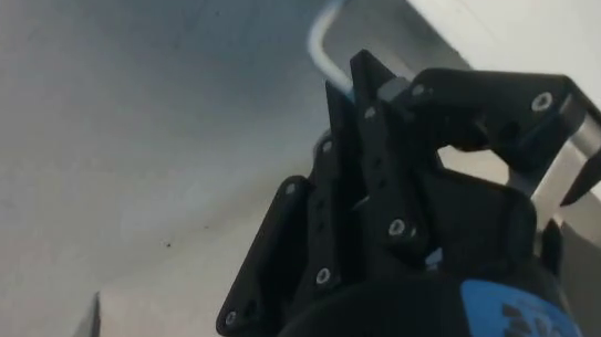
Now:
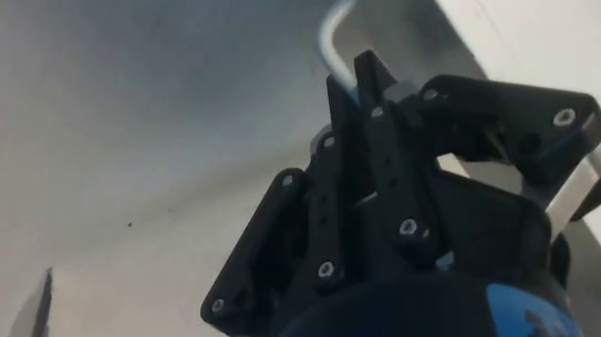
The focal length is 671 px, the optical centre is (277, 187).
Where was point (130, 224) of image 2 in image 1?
[168, 245]
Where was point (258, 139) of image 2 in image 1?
[287, 151]
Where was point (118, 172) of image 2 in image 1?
[151, 197]
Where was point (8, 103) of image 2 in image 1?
[38, 141]
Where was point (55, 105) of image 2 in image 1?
[83, 138]
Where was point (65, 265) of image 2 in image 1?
[110, 290]
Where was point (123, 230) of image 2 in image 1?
[162, 252]
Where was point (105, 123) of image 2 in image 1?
[133, 150]
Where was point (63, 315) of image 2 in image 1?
out of view
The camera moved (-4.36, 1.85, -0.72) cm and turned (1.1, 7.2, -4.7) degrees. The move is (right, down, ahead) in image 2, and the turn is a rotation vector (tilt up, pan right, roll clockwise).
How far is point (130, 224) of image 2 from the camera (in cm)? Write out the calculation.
Match in image 1: (168, 245)
Lens distortion: small
Without the rotation = (168, 245) rotated by (-1.1, -7.2, 4.7) degrees = (74, 247)
Parallax in x = 74 - 130 = -56 px
Pixels from centre = 74 - 277 = -203 px
Depth = (focal length * move right - pixels from centre * move ahead) / parallax = (671 * (-4.36) - (-203) * (-0.72)) / (-56) = (-2925.56 - 146.16) / (-56) = -3071.72 / (-56) = 54.9 cm
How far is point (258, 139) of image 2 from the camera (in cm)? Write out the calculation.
Match in image 1: (287, 151)
Lens distortion: small
Without the rotation = (287, 151) rotated by (-1.1, -7.2, 4.7) degrees = (205, 161)
Parallax in x = 205 - 258 = -53 px
Pixels from centre = 205 - 277 = -72 px
Depth = (focal length * move right - pixels from centre * move ahead) / parallax = (671 * (-4.36) - (-72) * (-0.72)) / (-53) = (-2925.56 - 51.84) / (-53) = -2977.4 / (-53) = 56.2 cm
